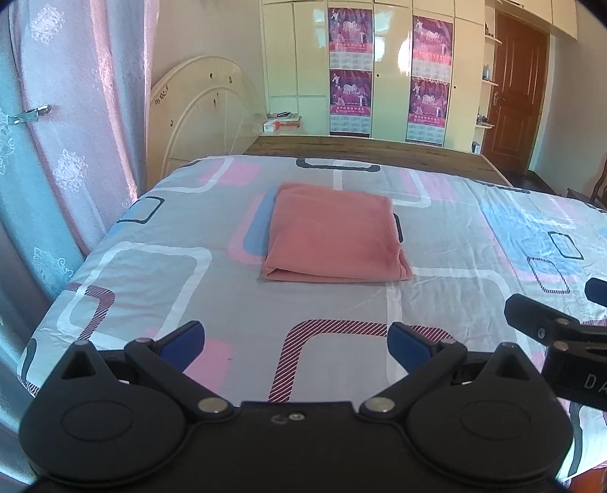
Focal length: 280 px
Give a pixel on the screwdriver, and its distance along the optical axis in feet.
Not in the image
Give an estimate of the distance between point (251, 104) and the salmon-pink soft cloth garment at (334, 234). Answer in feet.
Roughly 6.4 feet
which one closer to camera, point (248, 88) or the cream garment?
Not in frame
